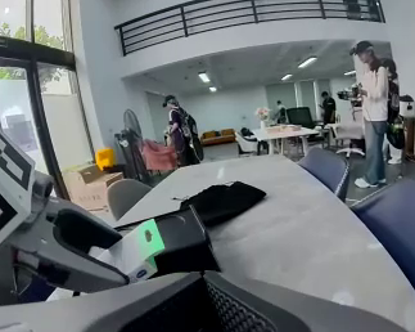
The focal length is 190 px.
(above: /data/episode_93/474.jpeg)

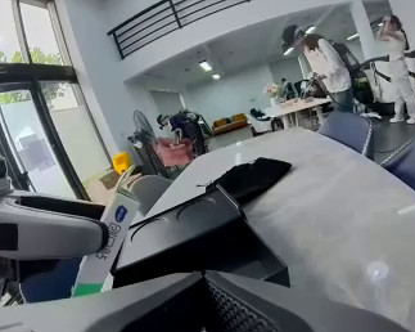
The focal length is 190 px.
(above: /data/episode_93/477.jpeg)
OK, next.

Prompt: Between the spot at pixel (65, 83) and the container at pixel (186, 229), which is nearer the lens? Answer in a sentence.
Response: The container at pixel (186, 229) is closer.

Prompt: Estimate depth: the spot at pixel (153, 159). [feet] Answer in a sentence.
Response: The spot at pixel (153, 159) sits about 11.6 feet away.

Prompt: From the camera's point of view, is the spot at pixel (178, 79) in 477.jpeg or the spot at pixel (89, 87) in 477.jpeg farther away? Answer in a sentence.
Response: It would be the spot at pixel (178, 79) in 477.jpeg.

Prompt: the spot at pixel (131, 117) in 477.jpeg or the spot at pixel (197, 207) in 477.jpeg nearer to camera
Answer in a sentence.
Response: The spot at pixel (197, 207) in 477.jpeg sits closer.

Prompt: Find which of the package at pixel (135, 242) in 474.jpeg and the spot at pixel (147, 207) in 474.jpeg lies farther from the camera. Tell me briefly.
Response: the spot at pixel (147, 207) in 474.jpeg

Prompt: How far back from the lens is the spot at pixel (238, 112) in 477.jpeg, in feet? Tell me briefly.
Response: About 18.1 feet.

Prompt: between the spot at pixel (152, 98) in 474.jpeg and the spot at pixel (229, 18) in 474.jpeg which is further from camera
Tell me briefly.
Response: The spot at pixel (152, 98) in 474.jpeg, I'd say.

